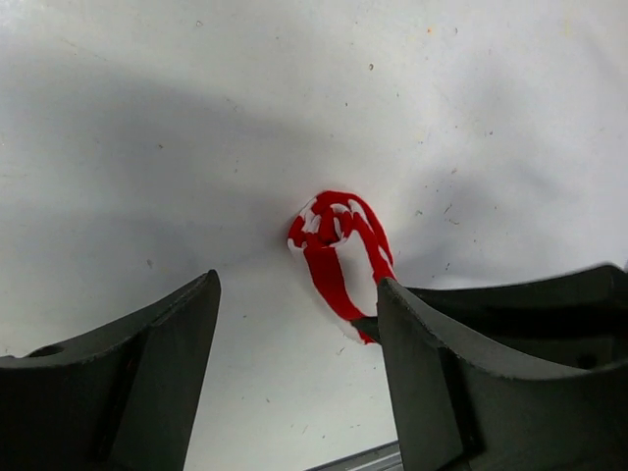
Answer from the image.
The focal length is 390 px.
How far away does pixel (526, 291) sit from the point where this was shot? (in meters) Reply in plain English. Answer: In this image, the depth of pixel (526, 291) is roughly 0.180 meters.
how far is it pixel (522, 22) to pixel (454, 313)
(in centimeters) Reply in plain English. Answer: Taking depth into account, pixel (522, 22) and pixel (454, 313) are 19.4 centimeters apart.
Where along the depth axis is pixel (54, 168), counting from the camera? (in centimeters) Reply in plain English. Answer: From the viewpoint of this photo, pixel (54, 168) is 13.6 centimeters away.
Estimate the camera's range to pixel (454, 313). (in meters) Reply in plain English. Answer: The estimated depth of pixel (454, 313) from the camera is 0.196 meters.
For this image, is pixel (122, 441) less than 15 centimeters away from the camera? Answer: Yes
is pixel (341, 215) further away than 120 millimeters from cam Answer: Yes
